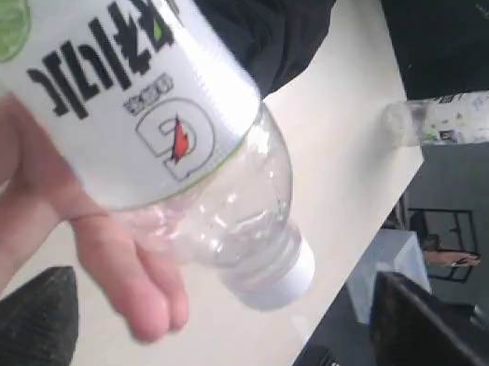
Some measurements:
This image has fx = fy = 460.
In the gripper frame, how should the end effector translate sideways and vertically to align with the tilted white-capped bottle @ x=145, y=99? Move 2.1 centimetres to the left and 5.1 centimetres up.
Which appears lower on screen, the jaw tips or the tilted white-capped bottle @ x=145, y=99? The jaw tips are lower in the photo.
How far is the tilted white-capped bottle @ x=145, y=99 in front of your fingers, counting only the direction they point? Approx. 0.9 centimetres.
